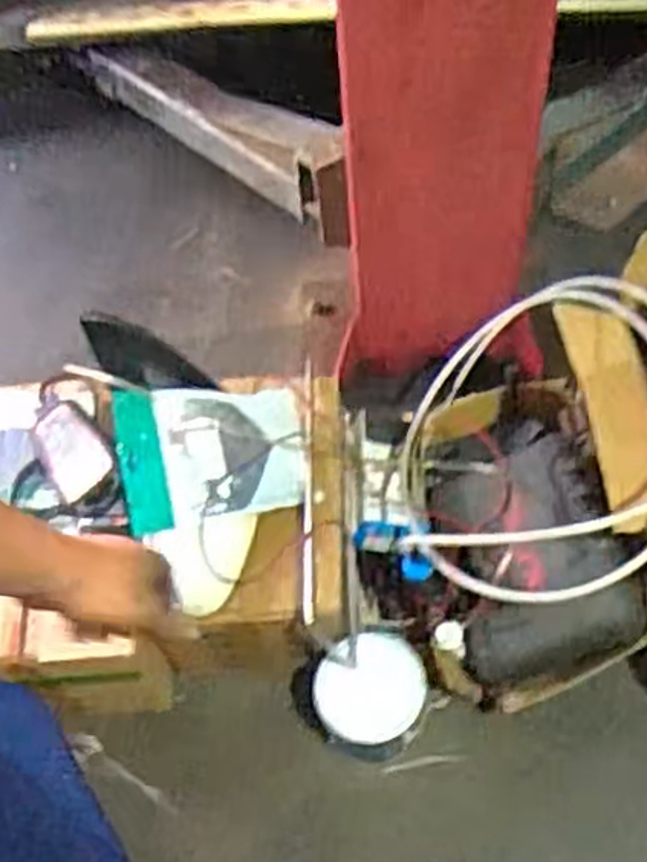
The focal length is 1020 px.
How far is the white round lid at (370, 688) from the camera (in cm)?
140.2
